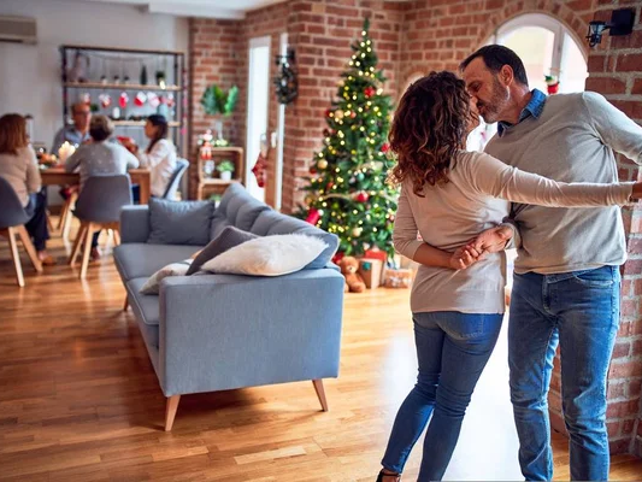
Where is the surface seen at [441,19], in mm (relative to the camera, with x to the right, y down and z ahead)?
(992, -1820, 5506)

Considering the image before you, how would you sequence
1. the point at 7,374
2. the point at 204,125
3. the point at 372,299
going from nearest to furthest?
the point at 7,374
the point at 372,299
the point at 204,125

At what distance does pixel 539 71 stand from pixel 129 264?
315 cm

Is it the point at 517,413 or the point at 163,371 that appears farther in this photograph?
the point at 163,371

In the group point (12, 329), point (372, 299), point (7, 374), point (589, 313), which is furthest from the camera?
point (372, 299)

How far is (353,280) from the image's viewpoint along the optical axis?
5408 millimetres

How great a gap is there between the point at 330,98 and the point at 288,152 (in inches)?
25.9

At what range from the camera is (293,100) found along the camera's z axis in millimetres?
6069

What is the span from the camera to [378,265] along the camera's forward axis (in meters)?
5.57

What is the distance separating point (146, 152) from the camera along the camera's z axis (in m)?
6.06

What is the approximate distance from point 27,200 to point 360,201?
268 centimetres

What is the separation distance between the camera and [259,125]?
8433 mm

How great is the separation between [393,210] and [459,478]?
3126mm

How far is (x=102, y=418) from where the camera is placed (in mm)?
3117

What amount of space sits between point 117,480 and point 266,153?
508cm

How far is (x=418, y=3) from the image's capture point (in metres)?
5.85

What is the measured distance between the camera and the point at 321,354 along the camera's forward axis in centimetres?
322

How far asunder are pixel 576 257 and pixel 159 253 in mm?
2940

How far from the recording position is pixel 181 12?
7.94 metres

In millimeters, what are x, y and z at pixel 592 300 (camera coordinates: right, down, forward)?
(841, 185, 2078)

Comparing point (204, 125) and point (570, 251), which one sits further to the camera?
point (204, 125)

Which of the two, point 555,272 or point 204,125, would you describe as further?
point 204,125

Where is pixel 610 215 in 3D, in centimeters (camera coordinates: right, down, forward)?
(90, -8, 210)
